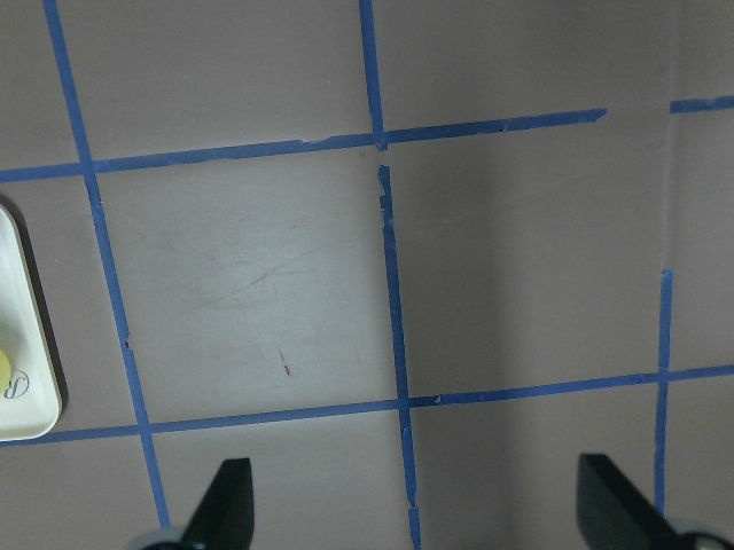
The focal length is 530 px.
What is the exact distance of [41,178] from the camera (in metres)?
0.43

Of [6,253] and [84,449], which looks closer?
[6,253]

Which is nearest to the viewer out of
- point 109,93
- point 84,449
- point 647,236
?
point 109,93

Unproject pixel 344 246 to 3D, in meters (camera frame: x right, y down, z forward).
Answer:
(-0.022, -0.026, 0.453)

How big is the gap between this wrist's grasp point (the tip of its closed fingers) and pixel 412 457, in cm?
36.5

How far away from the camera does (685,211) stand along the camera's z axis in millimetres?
454

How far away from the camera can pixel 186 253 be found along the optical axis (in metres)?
0.45

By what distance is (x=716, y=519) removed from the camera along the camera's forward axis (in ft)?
1.75

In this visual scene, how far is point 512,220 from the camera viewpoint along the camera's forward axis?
451mm

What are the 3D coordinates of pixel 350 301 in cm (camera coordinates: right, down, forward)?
(-1.7, 2.2, 46.5)

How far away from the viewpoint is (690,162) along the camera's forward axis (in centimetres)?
44.3

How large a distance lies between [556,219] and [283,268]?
0.775 ft

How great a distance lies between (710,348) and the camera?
1.594ft

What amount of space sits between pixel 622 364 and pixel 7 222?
0.55 meters

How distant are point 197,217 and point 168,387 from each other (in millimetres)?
160

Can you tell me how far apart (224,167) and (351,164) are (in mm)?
104

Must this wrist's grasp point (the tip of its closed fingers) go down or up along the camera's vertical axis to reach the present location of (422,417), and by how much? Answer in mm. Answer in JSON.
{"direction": "down", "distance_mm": 74}

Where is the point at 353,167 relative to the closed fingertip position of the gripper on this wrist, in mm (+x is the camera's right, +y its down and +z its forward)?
(-26, -147, 276)

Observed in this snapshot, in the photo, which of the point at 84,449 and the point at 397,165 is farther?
the point at 84,449

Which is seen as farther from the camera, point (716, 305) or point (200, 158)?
point (716, 305)

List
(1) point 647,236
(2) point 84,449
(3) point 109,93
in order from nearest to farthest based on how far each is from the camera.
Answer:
1. (3) point 109,93
2. (1) point 647,236
3. (2) point 84,449

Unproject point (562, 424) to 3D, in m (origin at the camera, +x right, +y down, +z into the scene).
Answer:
(0.181, 0.139, 0.501)

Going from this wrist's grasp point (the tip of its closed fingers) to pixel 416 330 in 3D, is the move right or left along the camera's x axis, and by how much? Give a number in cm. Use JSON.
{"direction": "right", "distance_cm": 2.9}

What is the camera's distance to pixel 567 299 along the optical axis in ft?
1.54

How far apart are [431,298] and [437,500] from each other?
0.675ft

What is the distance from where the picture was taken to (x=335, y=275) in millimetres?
459

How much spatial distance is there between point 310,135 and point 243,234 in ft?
0.33
